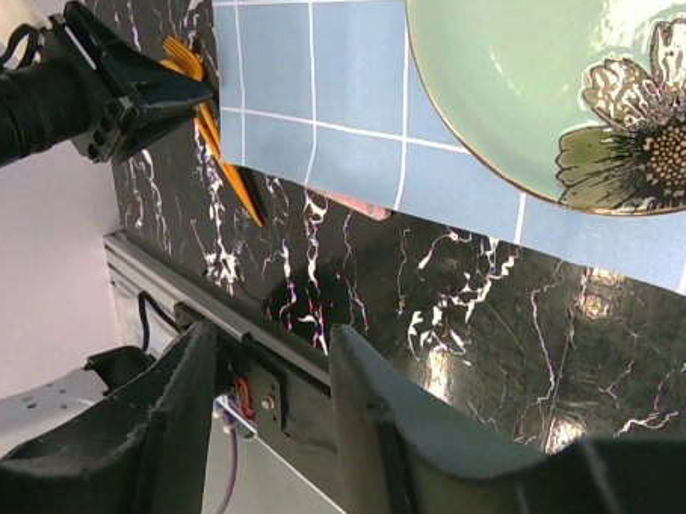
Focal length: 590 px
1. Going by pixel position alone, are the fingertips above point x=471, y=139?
no
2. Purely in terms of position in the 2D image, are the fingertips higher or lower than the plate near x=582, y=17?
lower
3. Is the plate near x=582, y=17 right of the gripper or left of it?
right
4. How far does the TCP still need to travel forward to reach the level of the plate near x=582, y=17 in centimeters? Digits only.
16.5
